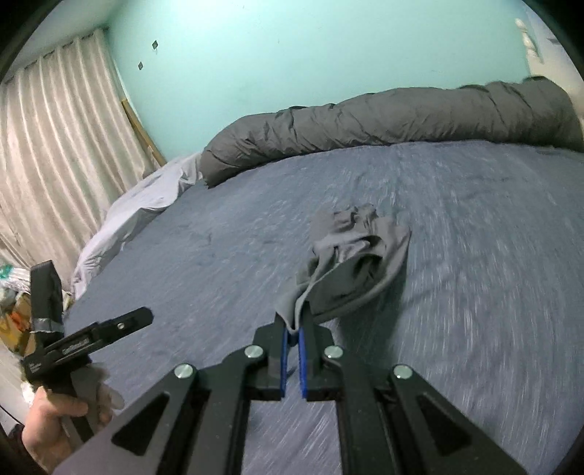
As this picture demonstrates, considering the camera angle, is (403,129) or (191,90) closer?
(403,129)

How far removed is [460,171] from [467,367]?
1.549 ft

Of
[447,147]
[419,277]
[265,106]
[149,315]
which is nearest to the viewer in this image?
[149,315]

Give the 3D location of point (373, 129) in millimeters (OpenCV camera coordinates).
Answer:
(281, -425, 661)

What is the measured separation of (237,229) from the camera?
56.8cm

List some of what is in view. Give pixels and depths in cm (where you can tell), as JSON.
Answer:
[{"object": "blue bedspread", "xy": [183, 256], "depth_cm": 56.8}, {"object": "pale sheet", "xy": [146, 205], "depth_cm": 99.4}, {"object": "crumpled grey garment", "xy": [350, 256]}]

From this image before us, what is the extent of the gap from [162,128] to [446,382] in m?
2.171

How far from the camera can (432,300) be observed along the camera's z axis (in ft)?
0.794

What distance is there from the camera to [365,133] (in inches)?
26.85

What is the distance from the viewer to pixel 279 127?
32.91 inches

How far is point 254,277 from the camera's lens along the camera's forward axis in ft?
1.312

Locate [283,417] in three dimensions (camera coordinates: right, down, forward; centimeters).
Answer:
(-1.0, 18.4, 20.0)

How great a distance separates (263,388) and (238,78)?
1438 millimetres

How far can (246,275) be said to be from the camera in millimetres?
413

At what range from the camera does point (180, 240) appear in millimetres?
666

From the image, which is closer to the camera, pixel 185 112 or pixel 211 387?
pixel 211 387

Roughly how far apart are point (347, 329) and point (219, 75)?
1.475 meters

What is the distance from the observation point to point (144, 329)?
39.8 cm
